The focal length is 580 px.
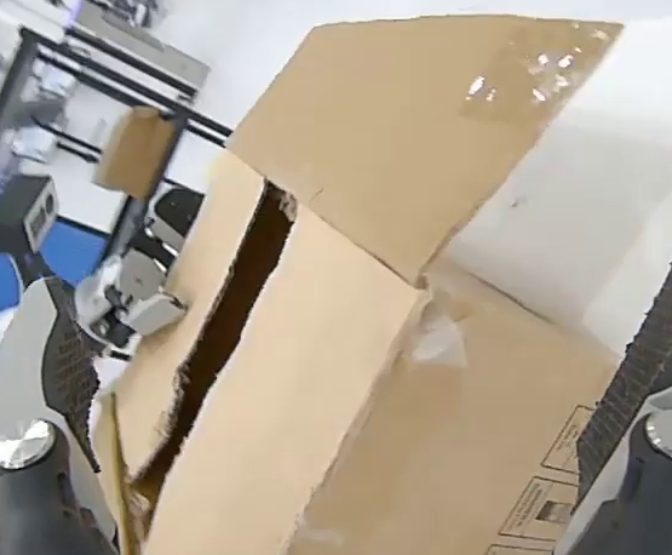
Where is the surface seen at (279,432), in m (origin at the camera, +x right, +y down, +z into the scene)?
(-0.027, 0.066, 0.252)

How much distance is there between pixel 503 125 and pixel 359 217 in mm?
75

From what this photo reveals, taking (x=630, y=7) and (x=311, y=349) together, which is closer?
(x=311, y=349)

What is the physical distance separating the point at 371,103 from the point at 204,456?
0.20 meters

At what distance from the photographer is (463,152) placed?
213 mm

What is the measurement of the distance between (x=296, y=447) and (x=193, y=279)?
21.2 centimetres

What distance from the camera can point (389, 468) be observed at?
225 mm

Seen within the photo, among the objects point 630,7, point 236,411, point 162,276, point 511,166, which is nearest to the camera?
point 511,166

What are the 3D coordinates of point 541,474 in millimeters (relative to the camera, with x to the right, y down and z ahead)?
(89, 89, 262)

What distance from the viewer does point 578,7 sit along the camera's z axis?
4.362 feet

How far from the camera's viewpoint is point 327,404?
0.743 ft

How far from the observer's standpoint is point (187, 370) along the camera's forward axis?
1.355 feet

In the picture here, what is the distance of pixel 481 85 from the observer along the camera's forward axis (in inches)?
8.76

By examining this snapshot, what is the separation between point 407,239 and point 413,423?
0.07m

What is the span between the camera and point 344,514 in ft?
0.74

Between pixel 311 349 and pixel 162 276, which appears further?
pixel 162 276

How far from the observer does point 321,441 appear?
0.732 feet
